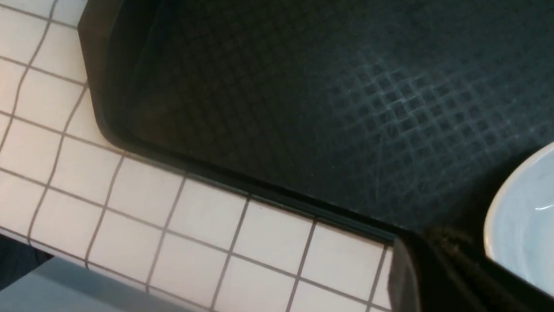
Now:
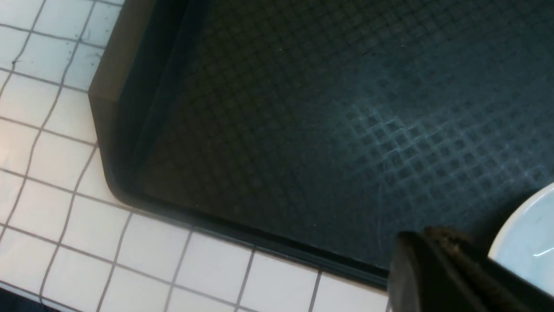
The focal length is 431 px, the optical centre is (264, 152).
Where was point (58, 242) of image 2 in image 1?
[47, 185]
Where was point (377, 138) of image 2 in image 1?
[382, 88]
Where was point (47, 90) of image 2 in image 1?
[35, 24]
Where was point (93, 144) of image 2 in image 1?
[83, 84]
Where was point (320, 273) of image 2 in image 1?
[314, 223]
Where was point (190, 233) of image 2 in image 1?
[184, 179]
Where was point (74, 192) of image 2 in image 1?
[63, 133]
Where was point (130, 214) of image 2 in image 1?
[121, 158]
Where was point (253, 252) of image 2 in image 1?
[248, 200]
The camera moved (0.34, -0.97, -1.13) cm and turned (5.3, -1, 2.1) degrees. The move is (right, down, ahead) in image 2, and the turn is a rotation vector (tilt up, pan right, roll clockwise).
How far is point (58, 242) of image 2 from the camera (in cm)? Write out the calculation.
Match in image 1: (47, 185)
Lens distortion: small
Without the rotation = (47, 185) rotated by (-5.3, 1, -2.1) degrees = (56, 233)
Parallax in y = 233 − 242 = -9 px, too small to triangulate
Depth by eye ≈ 33.2 cm
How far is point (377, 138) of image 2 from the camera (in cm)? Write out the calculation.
Match in image 1: (382, 88)
Lens distortion: small
Without the rotation = (382, 88) rotated by (-5.3, 1, -2.1) degrees = (387, 124)
Parallax in y = 124 − 138 = -14 px
Pixels from centre = 124 − 152 = -28 px
Depth = (focal length × move down − pixels from centre × move ahead) ÷ parallax = (431 × (-0.97) − (-28) × (-1.13)) ÷ (-14) = (-418.07 − 31.64) ÷ (-14) = -449.71 ÷ (-14) = 32.1 cm
